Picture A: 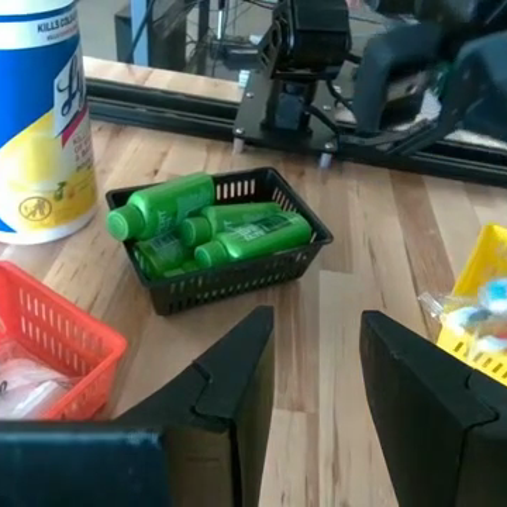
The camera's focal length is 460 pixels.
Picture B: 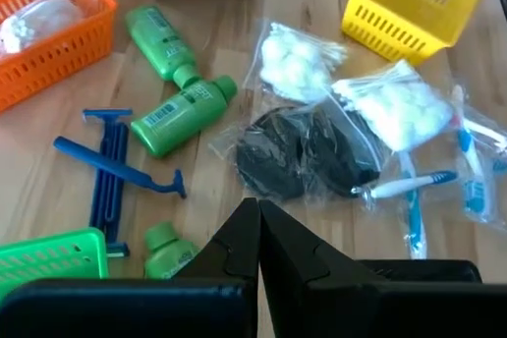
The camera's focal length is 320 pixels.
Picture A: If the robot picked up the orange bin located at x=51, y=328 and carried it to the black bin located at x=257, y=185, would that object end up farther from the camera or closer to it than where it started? farther
